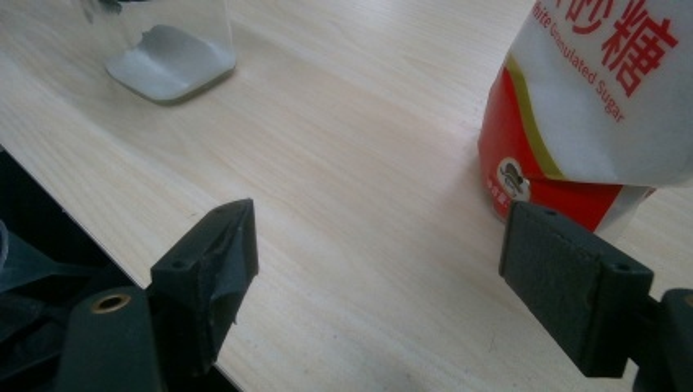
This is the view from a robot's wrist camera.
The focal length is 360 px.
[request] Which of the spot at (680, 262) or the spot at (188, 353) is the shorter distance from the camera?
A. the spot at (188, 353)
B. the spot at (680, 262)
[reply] A.
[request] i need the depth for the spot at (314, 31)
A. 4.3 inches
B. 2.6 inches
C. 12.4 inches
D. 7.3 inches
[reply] C.
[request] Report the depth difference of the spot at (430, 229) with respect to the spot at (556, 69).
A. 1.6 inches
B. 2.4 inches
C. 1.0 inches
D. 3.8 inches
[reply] A.
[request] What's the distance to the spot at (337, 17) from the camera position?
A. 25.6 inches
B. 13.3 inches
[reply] B.
